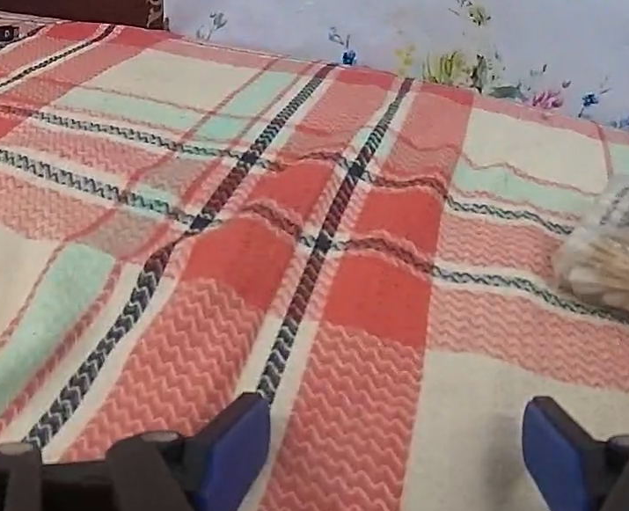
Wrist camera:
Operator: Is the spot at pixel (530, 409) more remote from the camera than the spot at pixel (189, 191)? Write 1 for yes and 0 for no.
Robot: 0
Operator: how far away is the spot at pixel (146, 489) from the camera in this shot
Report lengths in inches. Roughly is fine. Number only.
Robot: 3
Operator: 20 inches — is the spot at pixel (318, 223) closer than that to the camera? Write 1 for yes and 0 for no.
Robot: 1
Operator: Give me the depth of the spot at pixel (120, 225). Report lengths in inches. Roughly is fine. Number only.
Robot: 8
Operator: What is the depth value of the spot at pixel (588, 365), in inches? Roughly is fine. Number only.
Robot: 7
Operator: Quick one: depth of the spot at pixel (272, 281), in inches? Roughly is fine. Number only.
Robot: 8
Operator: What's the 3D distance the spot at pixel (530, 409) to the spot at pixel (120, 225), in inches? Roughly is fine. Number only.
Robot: 6
